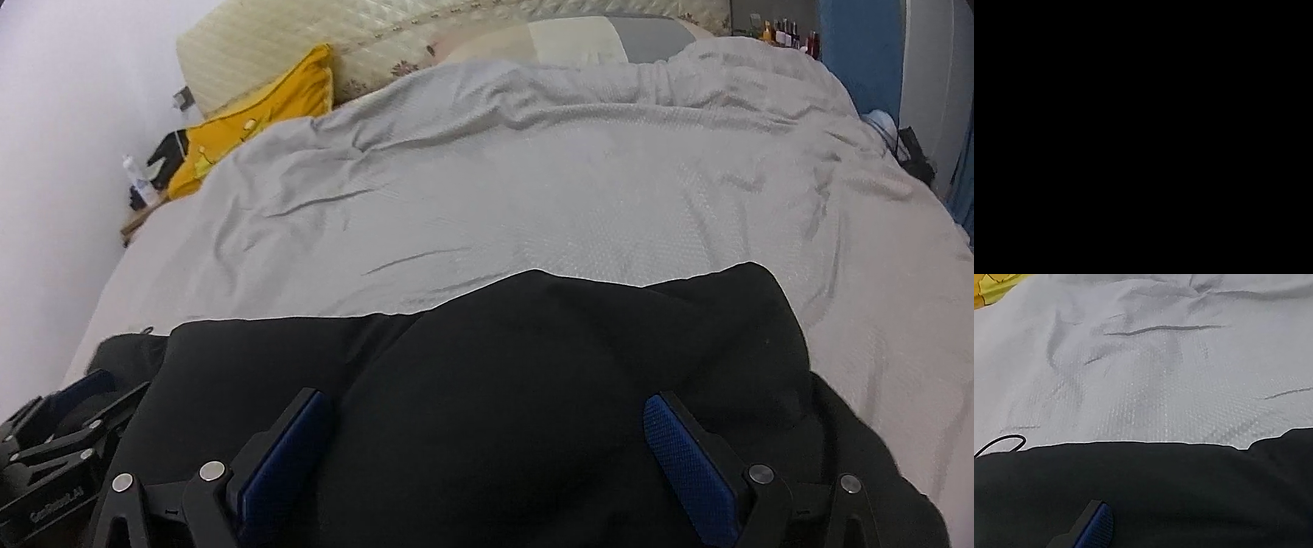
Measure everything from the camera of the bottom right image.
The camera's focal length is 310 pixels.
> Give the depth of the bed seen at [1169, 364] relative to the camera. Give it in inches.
Around 16.0 inches
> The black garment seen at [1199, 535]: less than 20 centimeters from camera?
Yes
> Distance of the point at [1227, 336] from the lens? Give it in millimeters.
Around 428 millimeters
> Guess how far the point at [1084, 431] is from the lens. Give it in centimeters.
Around 34.9 centimeters
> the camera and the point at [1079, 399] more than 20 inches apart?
No
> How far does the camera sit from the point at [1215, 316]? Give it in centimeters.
Around 46.7 centimeters
